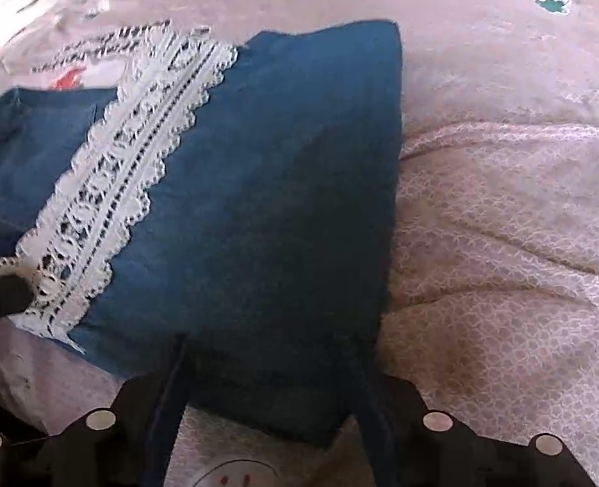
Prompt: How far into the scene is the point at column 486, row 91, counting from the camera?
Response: approximately 204 millimeters

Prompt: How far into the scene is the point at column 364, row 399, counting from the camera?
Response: approximately 90 millimeters

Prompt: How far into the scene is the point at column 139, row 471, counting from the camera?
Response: approximately 61 millimeters

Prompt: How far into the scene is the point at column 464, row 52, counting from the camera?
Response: approximately 235 millimeters

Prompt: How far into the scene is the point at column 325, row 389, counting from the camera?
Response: approximately 117 millimeters

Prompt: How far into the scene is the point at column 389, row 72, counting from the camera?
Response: approximately 186 millimeters

